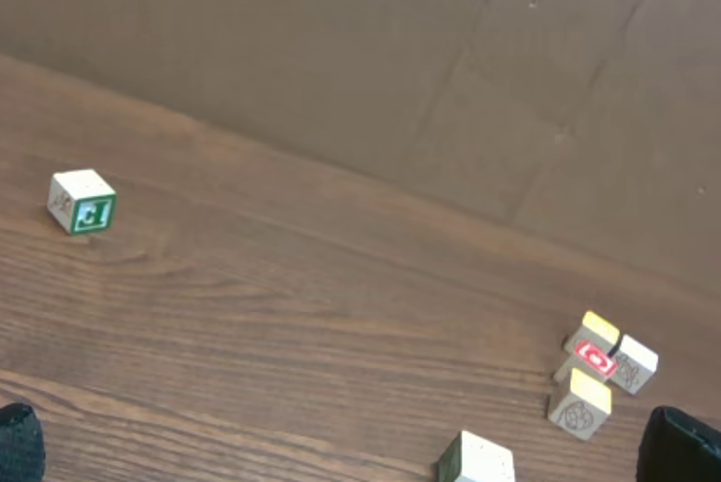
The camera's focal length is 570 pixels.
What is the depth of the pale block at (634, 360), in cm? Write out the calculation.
True span ≈ 3.7 cm
Edges: (619, 384), (644, 346)
Span in pixels = sqrt((644 - 619)^2 + (384 - 346)^2) = 45 px
Depth = focal length * true span / span in pixels = 570 * 3.7 / 45 = 46.9 cm
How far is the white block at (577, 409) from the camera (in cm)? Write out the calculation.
True span ≈ 3.9 cm
Edges: (565, 428), (596, 381)
Span in pixels = sqrt((596 - 565)^2 + (428 - 381)^2) = 56 px
Depth = focal length * true span / span in pixels = 570 * 3.9 / 56 = 39.7 cm
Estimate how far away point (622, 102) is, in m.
0.603
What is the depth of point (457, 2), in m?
0.551
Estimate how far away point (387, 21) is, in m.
0.561
